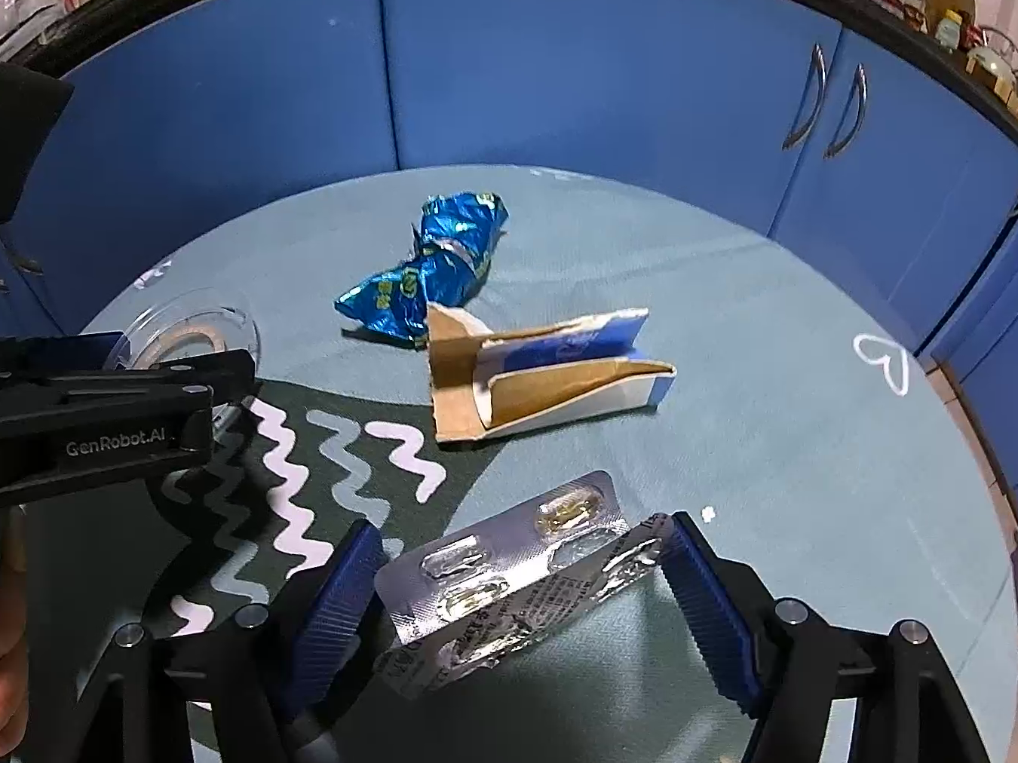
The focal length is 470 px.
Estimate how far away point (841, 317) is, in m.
0.209
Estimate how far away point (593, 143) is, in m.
0.307
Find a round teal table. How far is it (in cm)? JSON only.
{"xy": [786, 355], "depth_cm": 18.8}
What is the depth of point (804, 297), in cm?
21.5
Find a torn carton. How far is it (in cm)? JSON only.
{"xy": [544, 378], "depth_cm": 14.3}
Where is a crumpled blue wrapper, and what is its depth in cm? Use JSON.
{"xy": [431, 268], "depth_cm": 17.3}
